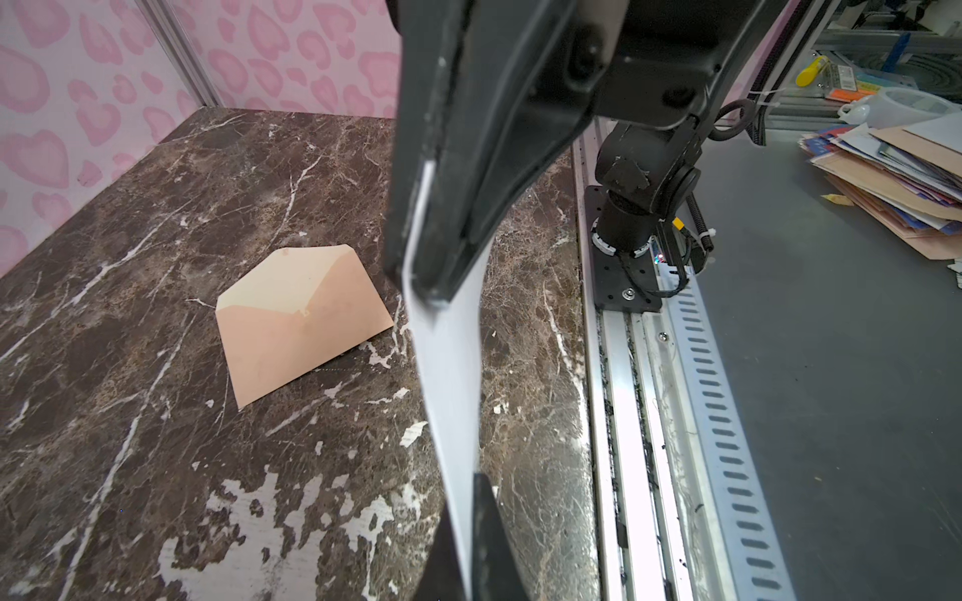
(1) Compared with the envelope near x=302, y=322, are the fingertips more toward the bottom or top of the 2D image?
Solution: Bottom
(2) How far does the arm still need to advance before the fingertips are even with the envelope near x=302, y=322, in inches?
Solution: 9.6in
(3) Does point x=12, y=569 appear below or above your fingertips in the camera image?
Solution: Below
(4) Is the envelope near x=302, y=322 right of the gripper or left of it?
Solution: Left
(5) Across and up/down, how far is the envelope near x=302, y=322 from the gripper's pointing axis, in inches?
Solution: Left by 6.6in; down by 3.5in
